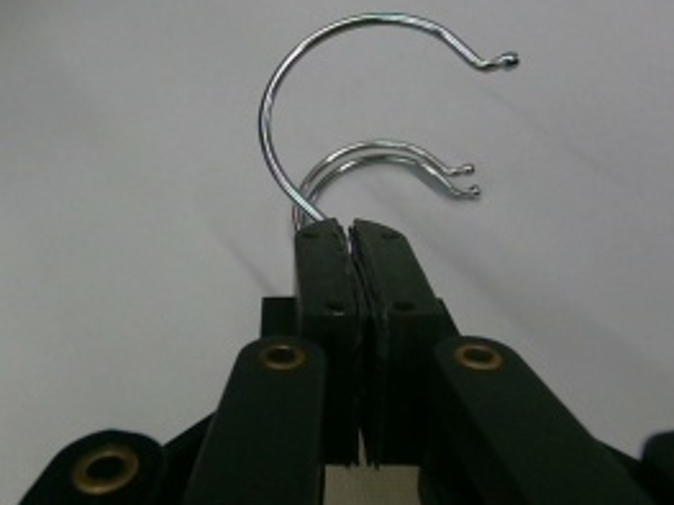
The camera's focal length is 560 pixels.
[request] For this photo, is pixel (290, 437) or pixel (388, 475) closer to the camera?
[reply] Pixel (290, 437)
[request] For this photo, is pixel (472, 91) or pixel (14, 324) closer to the camera?
[reply] Pixel (14, 324)
[request] distance from camera to pixel (265, 255) in mm?
[reply] 163mm
[request] From this vantage point, how far off is pixel (498, 229) in mm?
[reply] 161mm
